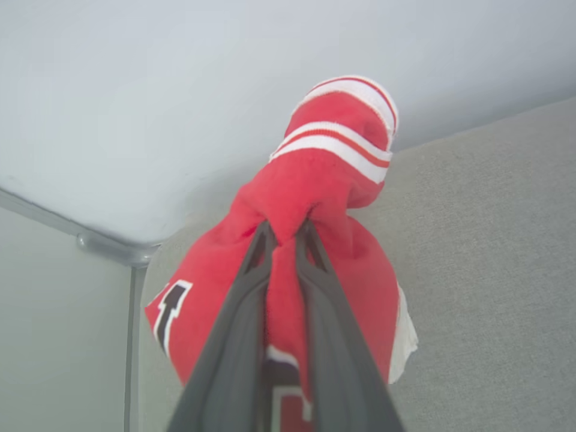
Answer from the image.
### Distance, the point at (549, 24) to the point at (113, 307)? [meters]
0.995 meters

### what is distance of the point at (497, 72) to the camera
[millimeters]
472 millimeters

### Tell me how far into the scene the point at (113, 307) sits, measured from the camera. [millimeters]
685 millimeters

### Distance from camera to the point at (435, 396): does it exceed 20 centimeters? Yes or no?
yes

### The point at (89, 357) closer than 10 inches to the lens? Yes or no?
no

